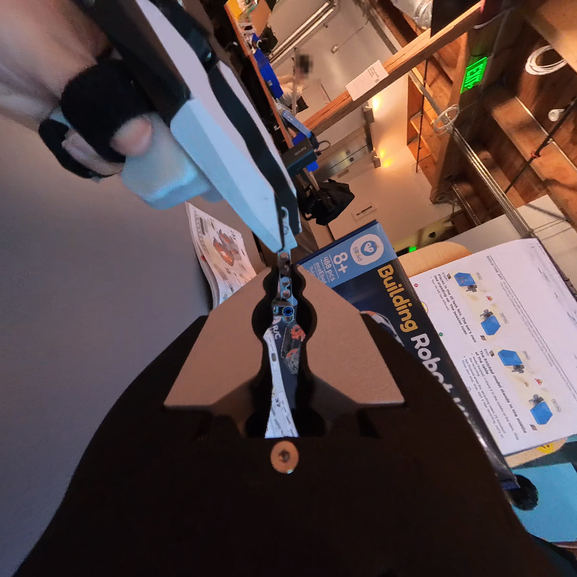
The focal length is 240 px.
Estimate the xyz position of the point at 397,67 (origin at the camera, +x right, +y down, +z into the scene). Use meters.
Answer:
(1.260, -2.553, 2.800)

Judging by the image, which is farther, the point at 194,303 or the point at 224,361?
the point at 194,303

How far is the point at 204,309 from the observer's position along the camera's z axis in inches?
11.47

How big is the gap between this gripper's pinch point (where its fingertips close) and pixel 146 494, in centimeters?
12.2

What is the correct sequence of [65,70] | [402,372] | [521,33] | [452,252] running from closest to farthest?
[402,372] → [65,70] → [452,252] → [521,33]

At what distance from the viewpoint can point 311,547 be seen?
0.129 ft

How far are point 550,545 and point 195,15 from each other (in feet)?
6.802

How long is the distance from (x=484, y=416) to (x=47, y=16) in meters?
0.547

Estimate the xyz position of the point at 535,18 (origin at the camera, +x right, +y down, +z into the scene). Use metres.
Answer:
(2.409, -2.635, 2.365)

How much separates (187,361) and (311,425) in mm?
314

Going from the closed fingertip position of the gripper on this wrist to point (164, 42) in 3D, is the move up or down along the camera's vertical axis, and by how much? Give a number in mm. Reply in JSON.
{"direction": "up", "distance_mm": 73}

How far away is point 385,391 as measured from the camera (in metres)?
0.067

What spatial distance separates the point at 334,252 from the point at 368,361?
0.989 ft

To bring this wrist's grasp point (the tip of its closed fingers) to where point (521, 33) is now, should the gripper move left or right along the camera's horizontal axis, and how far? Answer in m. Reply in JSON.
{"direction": "right", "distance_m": 2.751}

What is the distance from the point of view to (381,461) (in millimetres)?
49

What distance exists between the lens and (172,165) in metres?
0.105

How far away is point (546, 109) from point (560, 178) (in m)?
0.884

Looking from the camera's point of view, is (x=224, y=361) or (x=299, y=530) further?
(x=224, y=361)

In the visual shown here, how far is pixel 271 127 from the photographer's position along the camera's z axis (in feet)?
7.077

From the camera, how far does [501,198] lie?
142.43 inches

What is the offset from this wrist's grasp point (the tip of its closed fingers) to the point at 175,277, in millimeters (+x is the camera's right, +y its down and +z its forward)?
(-126, 1, 120)

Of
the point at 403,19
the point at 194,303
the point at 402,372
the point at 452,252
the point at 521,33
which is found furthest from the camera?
the point at 403,19

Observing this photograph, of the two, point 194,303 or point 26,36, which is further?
point 194,303

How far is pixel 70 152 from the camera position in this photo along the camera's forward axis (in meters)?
0.132

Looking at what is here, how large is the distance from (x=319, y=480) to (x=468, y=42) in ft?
15.138

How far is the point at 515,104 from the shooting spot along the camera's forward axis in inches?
131.67

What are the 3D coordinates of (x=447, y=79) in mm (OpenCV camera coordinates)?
(2879, -3780, 4372)
